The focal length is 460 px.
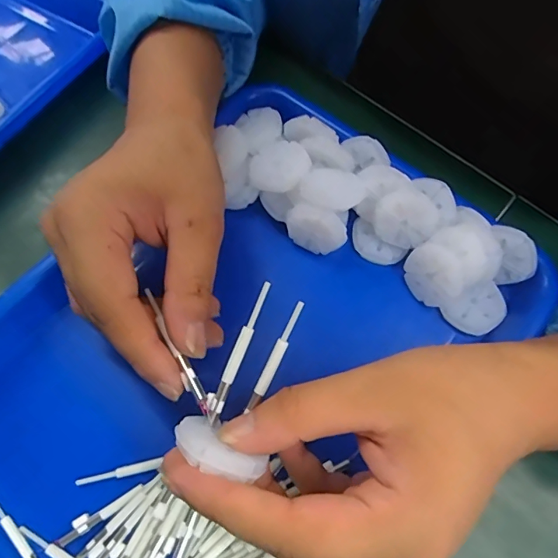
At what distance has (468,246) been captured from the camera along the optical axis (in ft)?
0.874

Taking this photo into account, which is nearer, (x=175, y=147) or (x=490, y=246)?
(x=175, y=147)

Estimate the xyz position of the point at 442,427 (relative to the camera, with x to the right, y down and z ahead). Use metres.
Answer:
(0.059, 0.054, 0.168)

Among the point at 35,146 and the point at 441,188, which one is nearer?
the point at 441,188

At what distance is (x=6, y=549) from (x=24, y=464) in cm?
4.1

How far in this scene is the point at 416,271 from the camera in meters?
0.285

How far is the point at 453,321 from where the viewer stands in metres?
0.285

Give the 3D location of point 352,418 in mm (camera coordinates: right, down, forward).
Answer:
(28, 52, 174)

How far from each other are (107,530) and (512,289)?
269mm

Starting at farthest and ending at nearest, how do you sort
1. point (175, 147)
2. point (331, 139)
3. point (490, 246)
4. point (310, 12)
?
point (310, 12) > point (331, 139) > point (490, 246) > point (175, 147)

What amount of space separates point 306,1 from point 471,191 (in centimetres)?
18.3

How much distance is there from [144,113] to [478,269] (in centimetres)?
20.4

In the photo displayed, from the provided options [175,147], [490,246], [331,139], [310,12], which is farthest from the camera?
[310,12]

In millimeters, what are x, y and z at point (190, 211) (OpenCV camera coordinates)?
(-41, -31, 211)

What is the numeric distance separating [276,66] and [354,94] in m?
0.068

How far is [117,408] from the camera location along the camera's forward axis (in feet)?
0.874

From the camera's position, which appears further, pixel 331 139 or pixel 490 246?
pixel 331 139

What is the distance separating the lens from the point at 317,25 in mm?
345

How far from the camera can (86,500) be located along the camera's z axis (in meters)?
0.240

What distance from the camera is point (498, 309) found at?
11.10 inches

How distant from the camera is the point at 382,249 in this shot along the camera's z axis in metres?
0.298

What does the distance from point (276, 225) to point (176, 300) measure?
12.5 centimetres

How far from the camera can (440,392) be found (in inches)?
6.92
